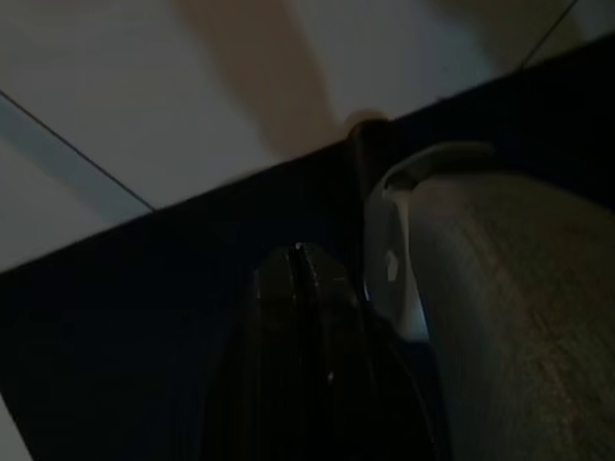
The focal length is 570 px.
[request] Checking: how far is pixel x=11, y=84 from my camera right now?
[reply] 57.6 centimetres
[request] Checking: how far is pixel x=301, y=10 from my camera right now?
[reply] 57.3 centimetres
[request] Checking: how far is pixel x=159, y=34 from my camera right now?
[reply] 57.2 centimetres
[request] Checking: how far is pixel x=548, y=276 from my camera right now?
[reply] 12.7 centimetres
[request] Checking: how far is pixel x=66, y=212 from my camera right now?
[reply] 60.7 centimetres
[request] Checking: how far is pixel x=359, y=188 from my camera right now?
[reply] 60.6 centimetres
